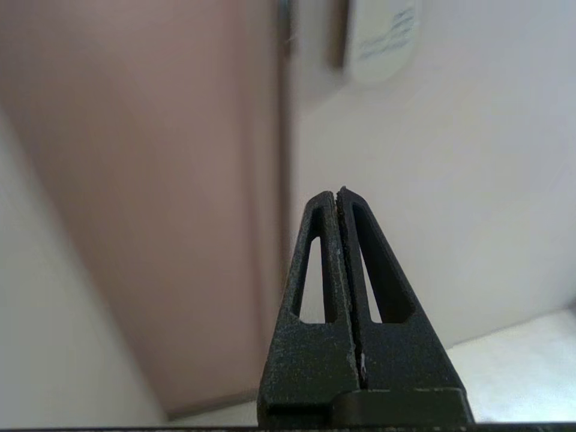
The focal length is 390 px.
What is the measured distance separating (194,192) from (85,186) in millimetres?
145

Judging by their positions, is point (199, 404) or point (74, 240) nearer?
point (74, 240)

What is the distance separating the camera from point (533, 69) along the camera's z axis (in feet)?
1.71

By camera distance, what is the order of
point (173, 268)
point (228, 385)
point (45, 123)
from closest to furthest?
point (45, 123)
point (173, 268)
point (228, 385)

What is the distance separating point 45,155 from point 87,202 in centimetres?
8.4

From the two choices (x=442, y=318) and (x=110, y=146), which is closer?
(x=110, y=146)

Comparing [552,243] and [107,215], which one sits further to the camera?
[552,243]

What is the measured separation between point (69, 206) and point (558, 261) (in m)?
1.01

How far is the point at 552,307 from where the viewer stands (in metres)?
1.06

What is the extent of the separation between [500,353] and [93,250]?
1.01 metres

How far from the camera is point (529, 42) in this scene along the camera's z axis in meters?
0.50

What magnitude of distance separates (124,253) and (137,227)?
5.5 cm

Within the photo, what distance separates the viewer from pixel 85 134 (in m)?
0.50

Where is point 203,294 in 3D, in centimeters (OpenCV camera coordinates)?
(-15.0, 14.0, 70.0)

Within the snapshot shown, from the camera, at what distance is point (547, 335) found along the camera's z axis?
40.99 inches

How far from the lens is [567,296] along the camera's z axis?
1042 millimetres

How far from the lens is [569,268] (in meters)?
0.93

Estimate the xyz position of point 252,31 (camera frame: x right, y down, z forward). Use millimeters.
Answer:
(-42, -221, 472)

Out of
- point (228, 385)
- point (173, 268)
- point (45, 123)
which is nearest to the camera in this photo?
point (45, 123)

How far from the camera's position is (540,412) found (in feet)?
3.00

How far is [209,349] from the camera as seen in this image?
781mm

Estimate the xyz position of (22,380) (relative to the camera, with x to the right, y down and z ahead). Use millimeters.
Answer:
(-234, 145, 347)

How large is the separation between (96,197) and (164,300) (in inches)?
8.98
